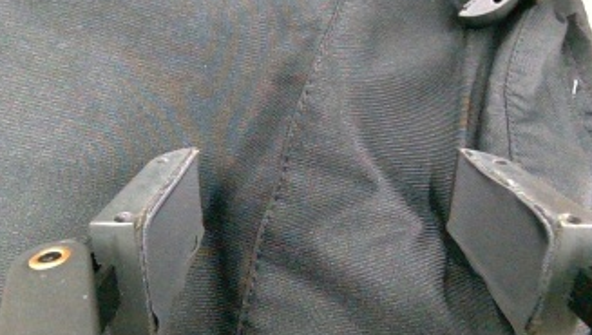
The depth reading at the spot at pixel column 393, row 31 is 0.144 metres.
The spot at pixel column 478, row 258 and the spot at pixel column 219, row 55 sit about 0.105 metres from each other.
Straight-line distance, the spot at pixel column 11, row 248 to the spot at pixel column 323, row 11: 0.120 metres.
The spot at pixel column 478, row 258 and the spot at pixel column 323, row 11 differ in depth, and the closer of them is the spot at pixel column 478, row 258.
